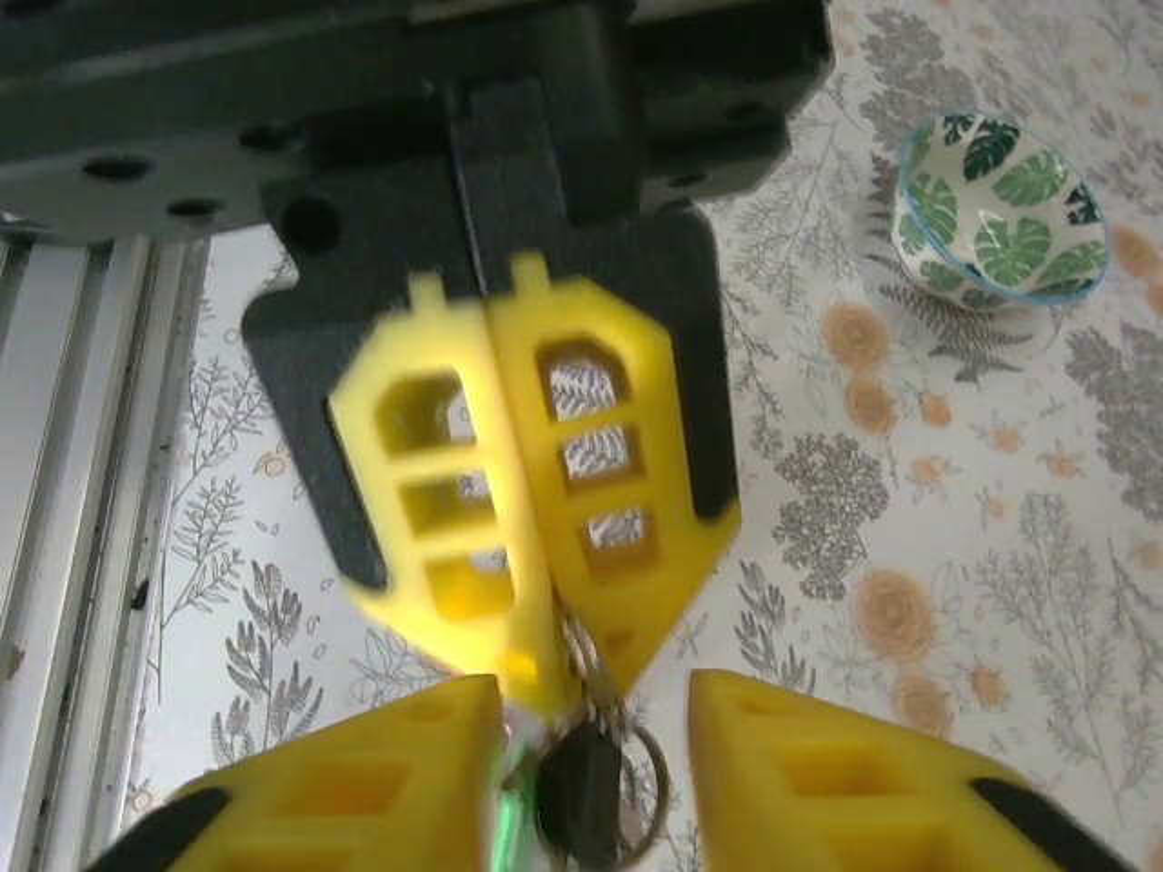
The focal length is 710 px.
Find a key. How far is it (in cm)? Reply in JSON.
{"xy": [578, 772], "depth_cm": 9.6}
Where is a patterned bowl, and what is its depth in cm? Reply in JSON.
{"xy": [1000, 226], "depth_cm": 41.2}
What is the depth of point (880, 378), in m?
0.373
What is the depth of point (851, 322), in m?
0.383
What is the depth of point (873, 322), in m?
0.387
